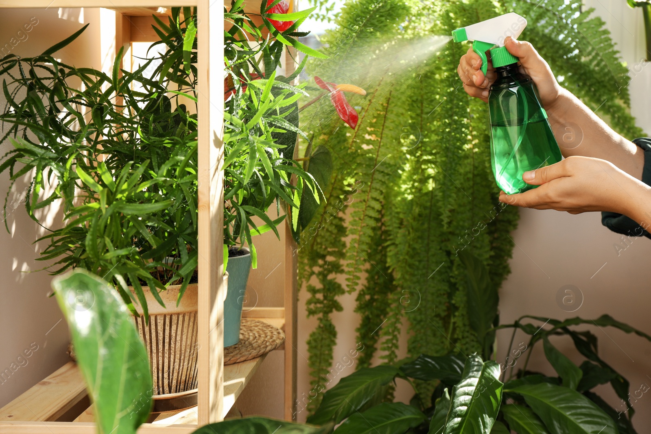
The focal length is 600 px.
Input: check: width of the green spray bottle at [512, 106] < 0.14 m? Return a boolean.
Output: True
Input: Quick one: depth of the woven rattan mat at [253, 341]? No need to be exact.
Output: 92 cm
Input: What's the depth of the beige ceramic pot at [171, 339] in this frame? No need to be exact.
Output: 69 cm
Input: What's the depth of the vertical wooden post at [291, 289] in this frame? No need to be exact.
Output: 105 cm
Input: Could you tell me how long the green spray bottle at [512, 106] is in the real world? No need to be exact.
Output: 22 cm
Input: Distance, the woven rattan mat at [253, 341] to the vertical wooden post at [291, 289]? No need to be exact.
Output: 15 cm
